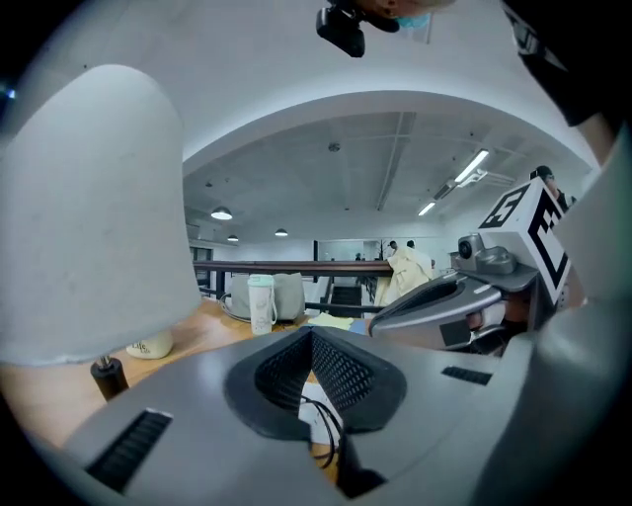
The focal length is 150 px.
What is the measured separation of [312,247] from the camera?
218.19 inches

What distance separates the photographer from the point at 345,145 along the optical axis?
8.566ft

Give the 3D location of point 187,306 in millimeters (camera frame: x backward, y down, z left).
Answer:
(-79, 36, 85)

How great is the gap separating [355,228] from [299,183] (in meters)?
2.579

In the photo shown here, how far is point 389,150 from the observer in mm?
2594

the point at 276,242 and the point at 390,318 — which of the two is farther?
the point at 276,242

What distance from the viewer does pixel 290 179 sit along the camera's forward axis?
12.164ft

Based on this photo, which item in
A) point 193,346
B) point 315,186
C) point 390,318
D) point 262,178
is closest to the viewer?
point 390,318

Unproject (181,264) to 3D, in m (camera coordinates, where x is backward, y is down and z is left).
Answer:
(-0.086, 0.008, 0.095)

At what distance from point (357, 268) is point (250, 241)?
19.657 feet

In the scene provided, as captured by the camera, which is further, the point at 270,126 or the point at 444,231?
the point at 444,231

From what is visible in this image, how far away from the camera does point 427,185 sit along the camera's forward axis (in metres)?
3.466

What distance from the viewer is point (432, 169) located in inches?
111.58

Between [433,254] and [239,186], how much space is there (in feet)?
22.677

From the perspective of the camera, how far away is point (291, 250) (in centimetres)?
566.8

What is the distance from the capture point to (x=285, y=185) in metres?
3.959

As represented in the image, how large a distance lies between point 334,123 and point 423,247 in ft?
16.385

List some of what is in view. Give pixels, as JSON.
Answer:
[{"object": "cord", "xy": [331, 436]}]
